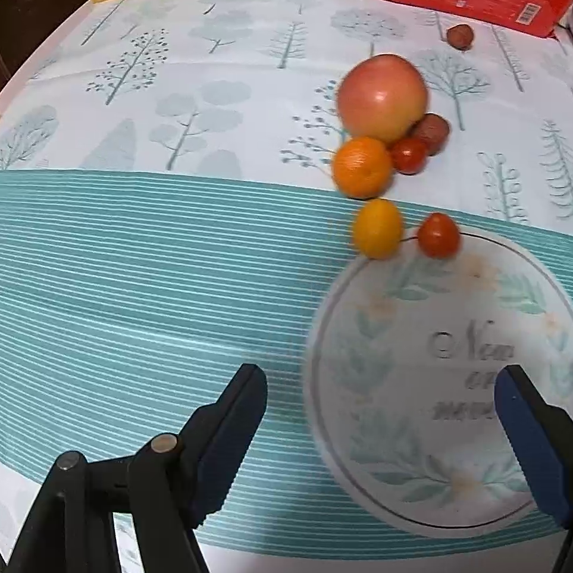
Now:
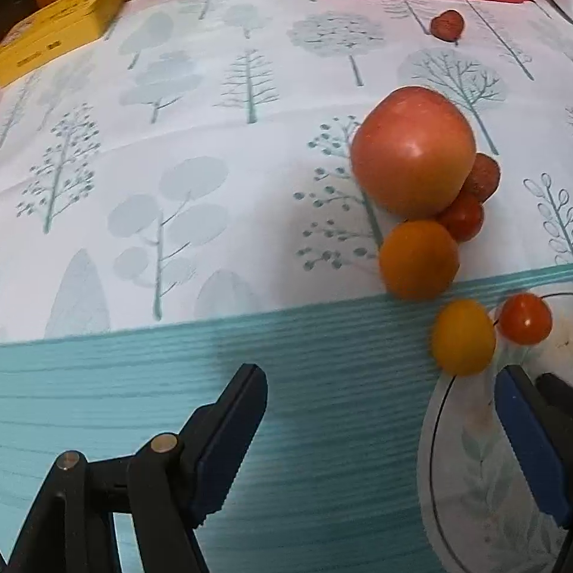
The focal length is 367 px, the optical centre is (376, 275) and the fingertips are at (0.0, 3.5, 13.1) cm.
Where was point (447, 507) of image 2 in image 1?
[328, 365]
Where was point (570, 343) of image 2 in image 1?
[481, 277]
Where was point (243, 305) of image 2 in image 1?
[230, 173]
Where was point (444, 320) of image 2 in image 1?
[365, 207]
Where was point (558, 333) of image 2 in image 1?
[471, 264]
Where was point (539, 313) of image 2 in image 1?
[449, 232]
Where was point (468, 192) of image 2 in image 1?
[417, 138]
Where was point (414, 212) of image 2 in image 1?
[365, 135]
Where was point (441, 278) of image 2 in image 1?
[371, 179]
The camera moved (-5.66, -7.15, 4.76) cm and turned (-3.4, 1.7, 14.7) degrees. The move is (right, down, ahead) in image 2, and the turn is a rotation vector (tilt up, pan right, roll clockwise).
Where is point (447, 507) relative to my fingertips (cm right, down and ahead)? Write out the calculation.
Match in image 1: (328, 365)
Lens distortion: too large to triangulate
Depth ≈ 15.6 cm
Right of the camera ≈ 3.6 cm
Down from the camera ≈ 11.7 cm
Offset = (right, down, depth) - fingertips = (3.6, 11.7, 15.6) - (0.0, 3.5, 13.1) = (3.6, 8.2, 2.5) cm
Between the fingers? no
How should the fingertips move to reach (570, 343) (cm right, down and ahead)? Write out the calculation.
Match in image 1: (481, 277)
Lens distortion: too large to triangulate
Depth ≈ 19.7 cm
Right of the camera ≈ 11.7 cm
Down from the camera ≈ 4.1 cm
Offset = (right, down, depth) - fingertips = (11.7, 4.1, 19.7) - (0.0, 3.5, 13.1) = (11.7, 0.6, 6.6) cm
Between the fingers? no
